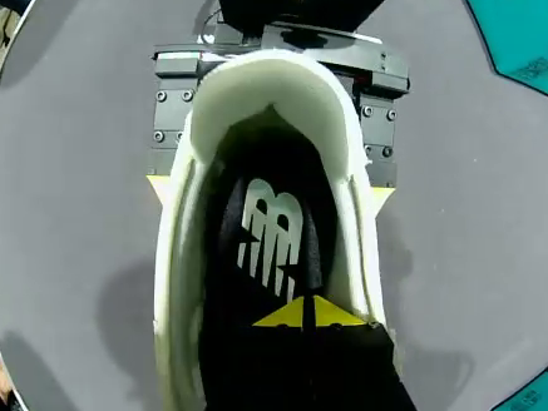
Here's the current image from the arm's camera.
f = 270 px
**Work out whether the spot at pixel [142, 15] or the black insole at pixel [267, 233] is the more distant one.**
The spot at pixel [142, 15] is the farther one.

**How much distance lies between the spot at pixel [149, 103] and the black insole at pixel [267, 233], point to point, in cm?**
Roughly 14 centimetres in a straight line.

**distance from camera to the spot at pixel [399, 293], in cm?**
Its depth is about 17 centimetres.

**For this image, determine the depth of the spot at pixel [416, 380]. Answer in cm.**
16 centimetres from the camera.

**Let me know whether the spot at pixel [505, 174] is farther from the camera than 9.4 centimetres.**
yep

